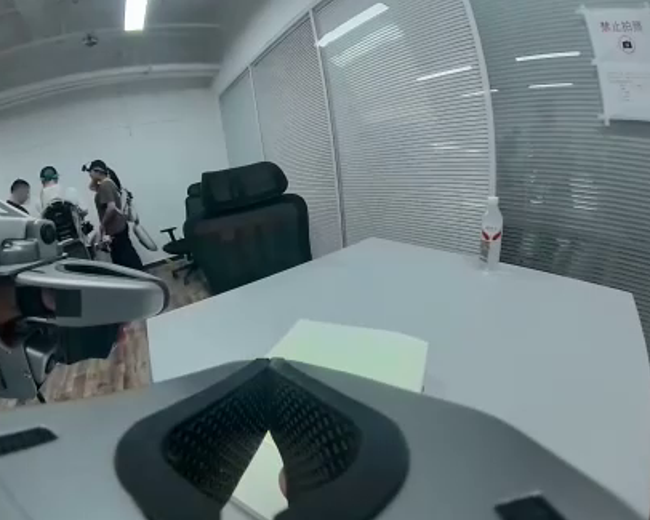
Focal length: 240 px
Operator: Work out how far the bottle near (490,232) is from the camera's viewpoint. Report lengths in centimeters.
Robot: 65.3
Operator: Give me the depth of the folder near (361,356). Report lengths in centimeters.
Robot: 38.3
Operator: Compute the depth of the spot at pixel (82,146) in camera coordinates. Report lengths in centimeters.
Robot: 202.0
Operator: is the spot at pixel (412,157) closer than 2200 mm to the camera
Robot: Yes
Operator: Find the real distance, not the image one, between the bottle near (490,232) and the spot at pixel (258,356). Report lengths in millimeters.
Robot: 689
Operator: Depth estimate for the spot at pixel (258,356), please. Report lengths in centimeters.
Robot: 46.5
